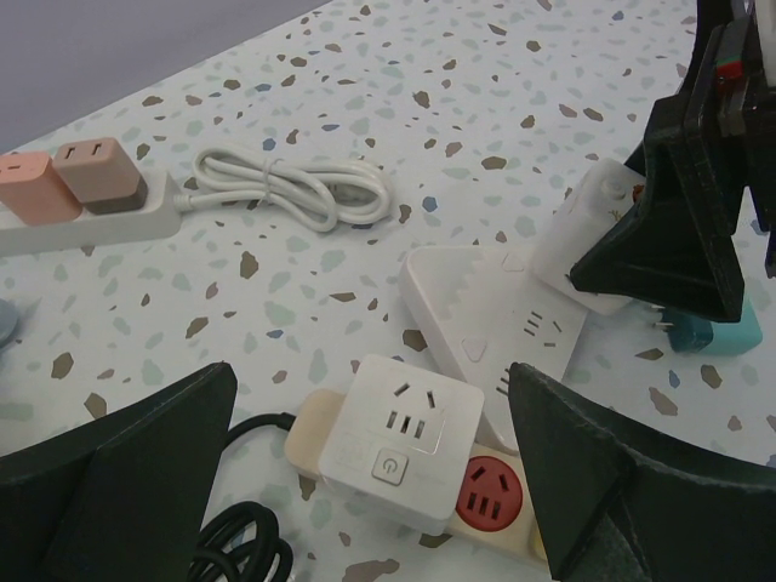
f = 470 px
Moving the white cube socket at <397, 449> and the plug at <98, 170> only sideways so that one eclipses the other as seen from the camera, which does the eclipsing, the plug at <98, 170> or the white cube socket at <397, 449>? the white cube socket
If x were measured rightward from the left edge, which of the plug at <98, 170> and the image centre would have the higher x, the object or the centre? the centre
A person stands in front of the camera, facing it. Which of their hands, right or left, is farther from the plug at <98, 170>? left
Does the plug at <98, 170> miss out on being the less distant of it and the white cube socket at <397, 449> from the lens? yes
